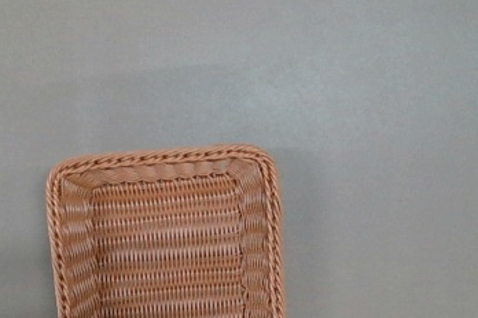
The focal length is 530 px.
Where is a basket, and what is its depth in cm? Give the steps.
Location: (166, 236)
Edges: (60, 312), (283, 294)
Apparent span = √((283 − 60)² + (312 − 294)²) = 224 px
True span ≈ 24.0 cm
Distance = focal length × true span ÷ apparent span = 530 × 24.0 ÷ 224 = 56.8 cm
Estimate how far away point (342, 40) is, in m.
0.597
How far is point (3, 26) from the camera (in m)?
0.590
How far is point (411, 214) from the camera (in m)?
0.620
